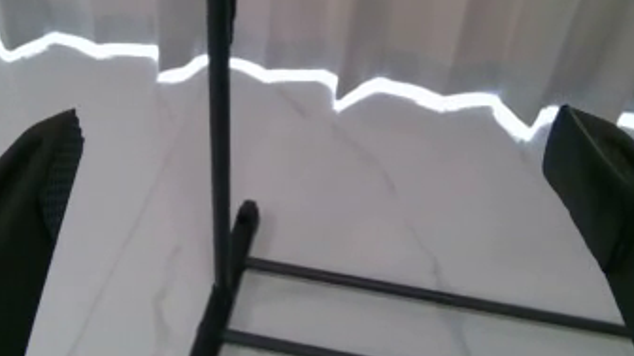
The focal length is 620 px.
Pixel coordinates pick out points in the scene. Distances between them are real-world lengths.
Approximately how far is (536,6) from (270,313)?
80.3 cm

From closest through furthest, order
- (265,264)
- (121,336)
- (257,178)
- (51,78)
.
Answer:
(121,336) < (265,264) < (257,178) < (51,78)

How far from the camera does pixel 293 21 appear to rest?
131.9 cm

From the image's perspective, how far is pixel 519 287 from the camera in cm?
103.3

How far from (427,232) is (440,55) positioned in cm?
43.2

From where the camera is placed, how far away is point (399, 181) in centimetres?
119.4

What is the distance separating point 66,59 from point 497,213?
0.995 metres

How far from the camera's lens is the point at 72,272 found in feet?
3.111

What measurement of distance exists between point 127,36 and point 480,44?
787mm

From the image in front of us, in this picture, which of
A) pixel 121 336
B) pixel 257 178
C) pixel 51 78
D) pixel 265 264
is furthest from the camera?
pixel 51 78

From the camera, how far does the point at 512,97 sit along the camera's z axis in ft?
4.454

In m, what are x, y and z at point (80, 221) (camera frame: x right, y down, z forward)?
(-0.407, 0.075, 1.029)

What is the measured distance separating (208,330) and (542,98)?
0.853 meters

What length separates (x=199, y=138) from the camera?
1.218 metres

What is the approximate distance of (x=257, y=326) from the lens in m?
0.919

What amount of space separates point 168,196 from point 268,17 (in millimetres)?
472

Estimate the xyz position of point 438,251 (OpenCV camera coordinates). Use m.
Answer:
(0.204, 0.124, 1.073)

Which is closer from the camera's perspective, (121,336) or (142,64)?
(121,336)

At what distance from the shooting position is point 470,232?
111.2 centimetres

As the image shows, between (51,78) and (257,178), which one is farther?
(51,78)

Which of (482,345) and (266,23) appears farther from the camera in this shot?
(266,23)

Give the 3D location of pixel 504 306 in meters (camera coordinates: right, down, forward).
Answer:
(0.287, 0.198, 0.987)

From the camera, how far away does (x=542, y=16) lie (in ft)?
4.069
